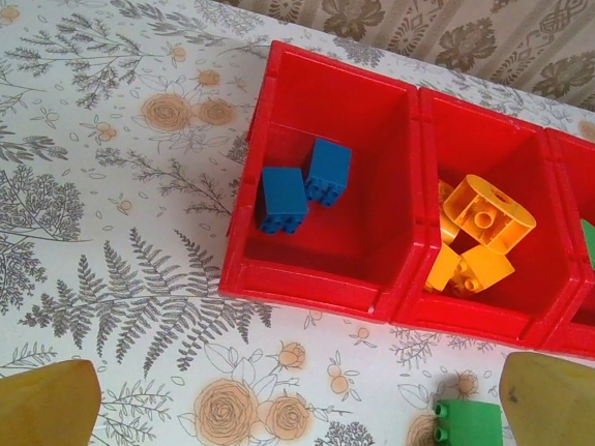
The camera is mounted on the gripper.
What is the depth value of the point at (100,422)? That's 0.232 metres.
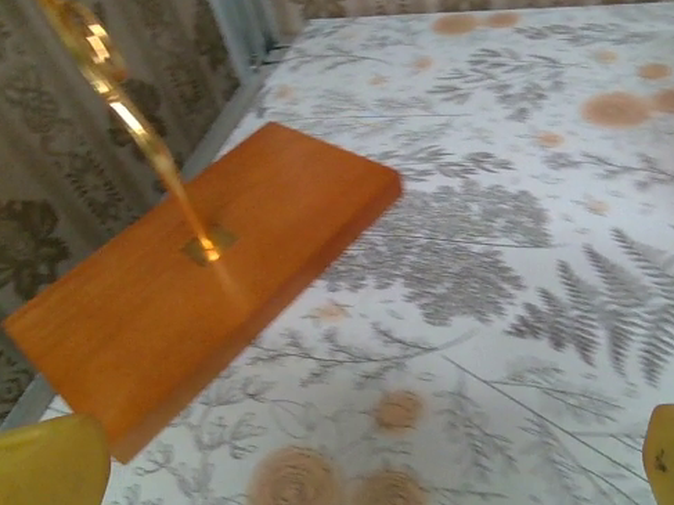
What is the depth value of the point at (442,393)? That's 0.242 metres.
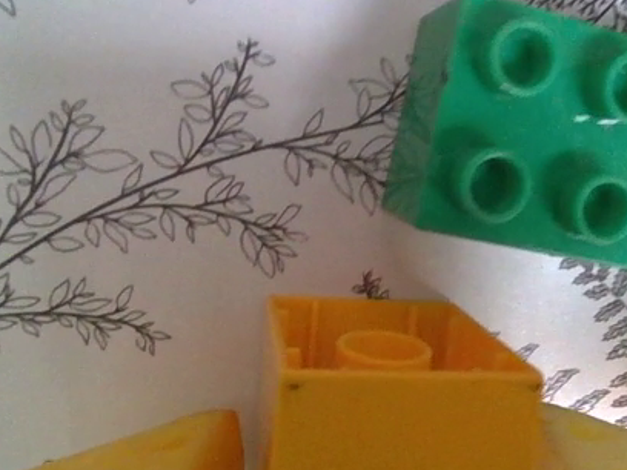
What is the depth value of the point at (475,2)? That's 0.074 metres.
